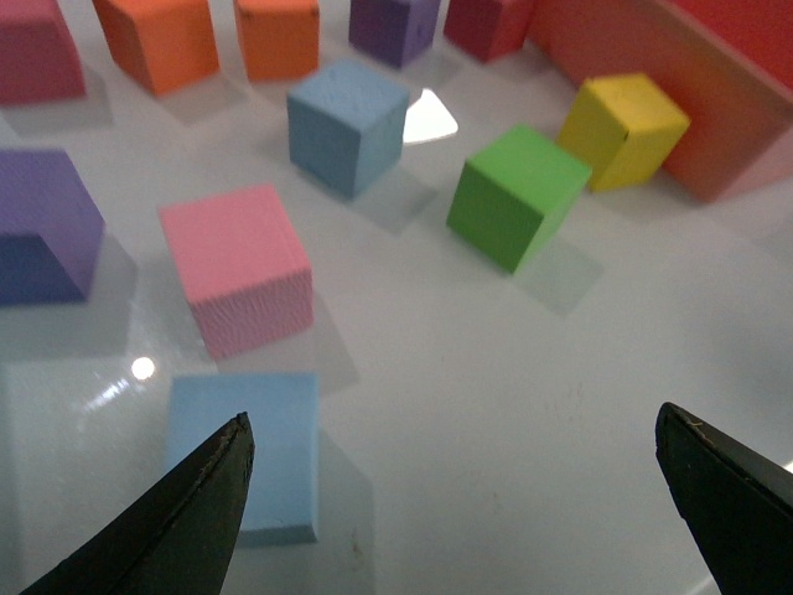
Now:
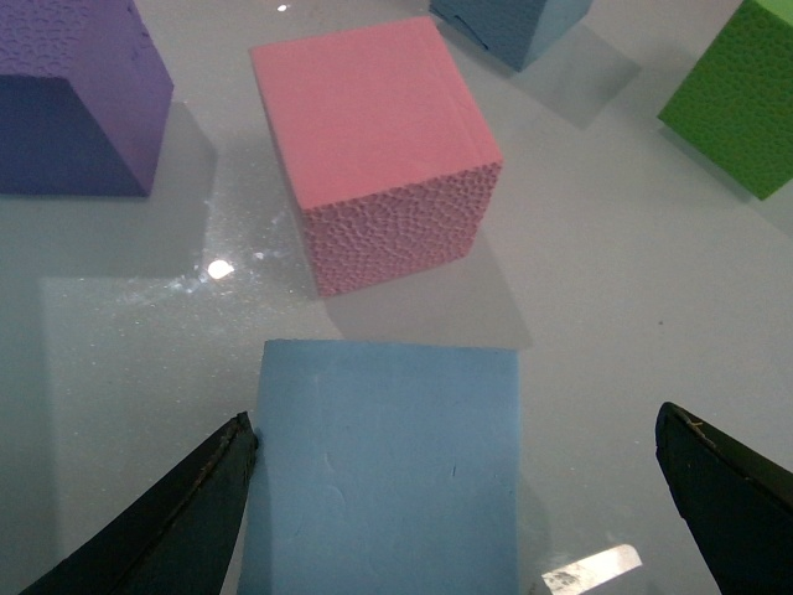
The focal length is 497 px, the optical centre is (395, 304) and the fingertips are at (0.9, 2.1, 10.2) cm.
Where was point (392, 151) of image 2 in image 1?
[244, 267]
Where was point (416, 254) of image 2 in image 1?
[275, 327]
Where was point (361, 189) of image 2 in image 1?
[225, 290]
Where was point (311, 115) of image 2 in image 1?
[196, 249]
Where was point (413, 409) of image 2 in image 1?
[256, 407]
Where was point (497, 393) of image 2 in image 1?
[300, 395]
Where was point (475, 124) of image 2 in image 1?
[296, 248]
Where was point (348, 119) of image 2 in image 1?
[218, 250]
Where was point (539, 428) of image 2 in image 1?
[362, 433]
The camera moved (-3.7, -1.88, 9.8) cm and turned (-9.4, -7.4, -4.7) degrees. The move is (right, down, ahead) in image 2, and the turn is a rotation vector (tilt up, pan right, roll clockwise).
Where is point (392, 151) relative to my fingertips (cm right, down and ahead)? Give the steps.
Same point in image 1: (244, 267)
Lens distortion: small
With the camera's turn undone = (244, 267) rotated by (9.4, 7.4, 4.7) degrees = (316, 176)
Disparity in x = 316 - 392 = -76 px
Pixels from centre = 316 - 395 = -79 px
Depth = (focal length * move right - pixels from centre * move ahead) / disparity = (497 * (-3.7) - (-79) * 9.8) / (-76) = (-1838.9 - (-774.2)) / (-76) = -1064.7 / (-76) = 14.0 cm
Right of the camera = (x - centre x) * depth / focal length = (392 - 395) * 14.0 / 497 = -0.1 cm
Down from the camera = (y - centre y) * depth / focal length = (151 - 304) * 14.0 / 497 = -4.3 cm
From the fingertips = (right, down, depth) - fingertips = (-0.1, -4.3, 14.0) - (0.9, 2.1, 10.2) = (-1.0, -6.4, 3.8) cm
Between the fingers? no
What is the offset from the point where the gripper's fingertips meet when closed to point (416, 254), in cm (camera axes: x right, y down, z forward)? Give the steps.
Same point in image 1: (275, 327)
Lens distortion: small
With the camera's turn undone = (275, 327) rotated by (9.4, 7.4, 4.7) degrees = (343, 238)
Disparity in x = 343 - 416 = -73 px
Pixels from centre = 343 - 395 = -52 px
Depth = (focal length * move right - pixels from centre * move ahead) / disparity = (497 * (-3.7) - (-52) * 9.8) / (-73) = (-1838.9 - (-509.6)) / (-73) = -1329.3 / (-73) = 18.2 cm
Right of the camera = (x - centre x) * depth / focal length = (416 - 395) * 18.2 / 497 = 0.8 cm
Down from the camera = (y - centre y) * depth / focal length = (254 - 304) * 18.2 / 497 = -1.8 cm
From the fingertips = (right, down, depth) - fingertips = (0.8, -1.8, 18.2) - (0.9, 2.1, 10.2) = (-0.1, -3.9, 8.0) cm
Between the fingers? no
